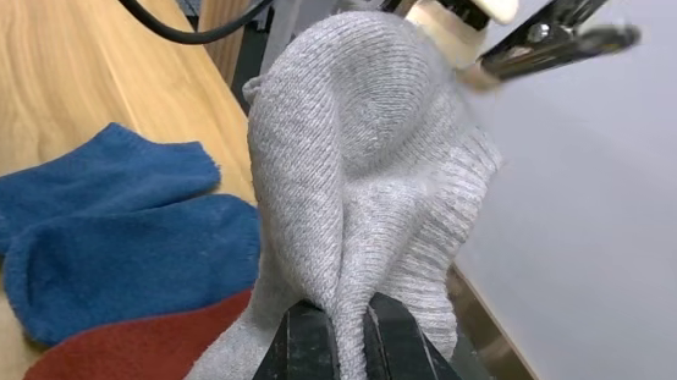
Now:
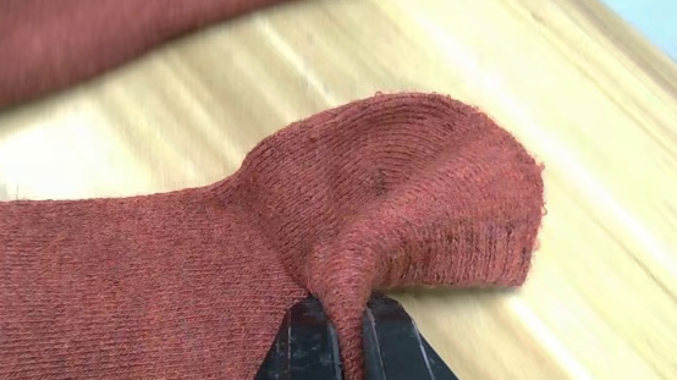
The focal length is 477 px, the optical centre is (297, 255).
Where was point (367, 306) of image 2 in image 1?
on the gripper
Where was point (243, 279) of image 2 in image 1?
out of view
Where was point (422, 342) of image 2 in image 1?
on the gripper
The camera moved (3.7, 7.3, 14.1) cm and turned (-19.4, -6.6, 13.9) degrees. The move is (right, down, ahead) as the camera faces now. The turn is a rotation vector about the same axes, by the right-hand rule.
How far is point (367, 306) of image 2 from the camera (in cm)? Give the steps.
In image 1: it moves with the camera, so can't triangulate
Depth ~ 8.3 cm
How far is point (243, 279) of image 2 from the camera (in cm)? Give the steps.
In image 1: out of view, so can't triangulate
Depth ~ 10.6 cm
